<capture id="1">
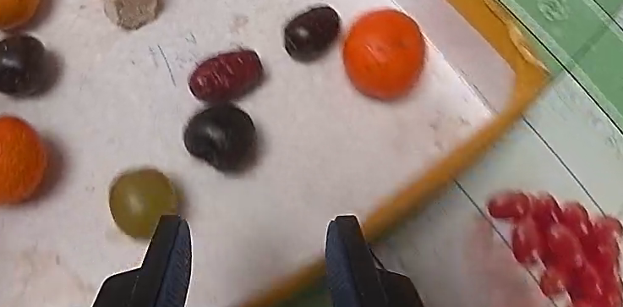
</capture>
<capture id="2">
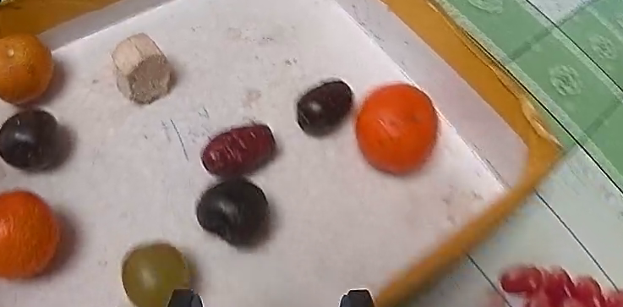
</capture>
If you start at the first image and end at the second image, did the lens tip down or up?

up

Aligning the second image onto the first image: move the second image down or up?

up

